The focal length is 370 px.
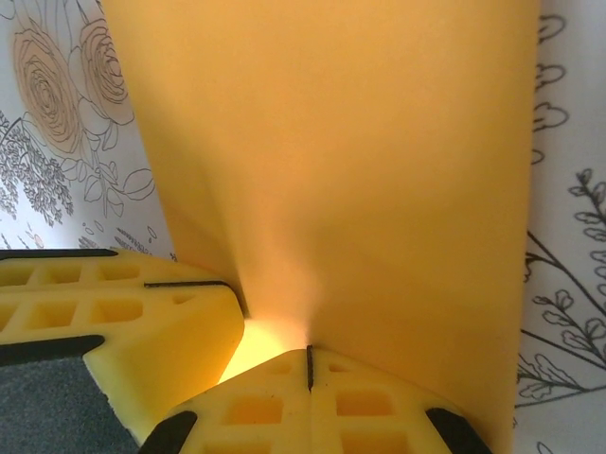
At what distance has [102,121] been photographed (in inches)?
4.24

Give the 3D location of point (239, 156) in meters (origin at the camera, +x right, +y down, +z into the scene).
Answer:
(-0.015, -0.015, 0.080)

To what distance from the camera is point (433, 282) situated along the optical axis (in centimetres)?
6.4

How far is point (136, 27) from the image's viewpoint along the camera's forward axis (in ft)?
0.276

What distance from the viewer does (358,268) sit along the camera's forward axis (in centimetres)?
7.3

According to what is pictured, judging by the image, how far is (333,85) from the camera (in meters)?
0.061

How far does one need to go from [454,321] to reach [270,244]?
42mm

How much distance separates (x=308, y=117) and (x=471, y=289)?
4.1cm

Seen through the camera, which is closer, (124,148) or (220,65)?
(220,65)

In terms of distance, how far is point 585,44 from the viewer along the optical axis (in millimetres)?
43

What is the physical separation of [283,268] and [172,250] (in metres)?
0.044

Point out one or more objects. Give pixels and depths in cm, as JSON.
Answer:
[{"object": "paper", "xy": [350, 170], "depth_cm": 6.6}]

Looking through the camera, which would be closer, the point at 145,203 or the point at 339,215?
the point at 339,215

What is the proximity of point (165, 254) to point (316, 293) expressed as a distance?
5.8cm

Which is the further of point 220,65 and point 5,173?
point 5,173

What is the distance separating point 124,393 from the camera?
0.226ft

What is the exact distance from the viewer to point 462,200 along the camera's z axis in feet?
0.186

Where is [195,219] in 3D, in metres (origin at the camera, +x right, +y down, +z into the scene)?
(-0.029, -0.002, 0.099)
